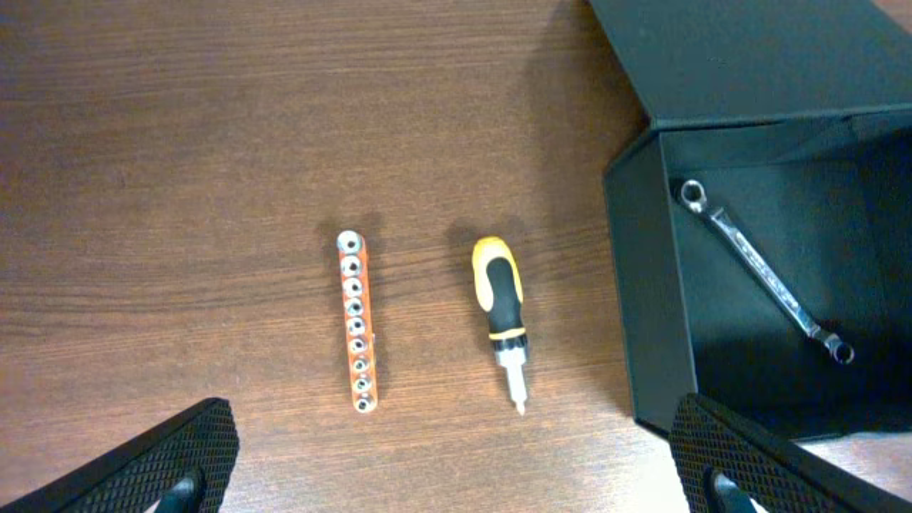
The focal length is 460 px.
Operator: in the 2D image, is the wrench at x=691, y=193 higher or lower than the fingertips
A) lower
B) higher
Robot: B)
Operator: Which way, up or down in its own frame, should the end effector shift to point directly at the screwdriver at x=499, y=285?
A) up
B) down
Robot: B)
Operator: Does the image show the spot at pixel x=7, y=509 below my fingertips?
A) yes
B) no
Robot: A)
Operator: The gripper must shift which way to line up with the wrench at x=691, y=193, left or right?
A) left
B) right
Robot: B)
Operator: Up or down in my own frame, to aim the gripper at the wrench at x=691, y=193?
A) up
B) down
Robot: B)
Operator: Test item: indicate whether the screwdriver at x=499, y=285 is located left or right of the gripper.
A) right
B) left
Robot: A)
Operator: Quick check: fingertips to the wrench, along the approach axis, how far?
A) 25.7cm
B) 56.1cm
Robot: A)
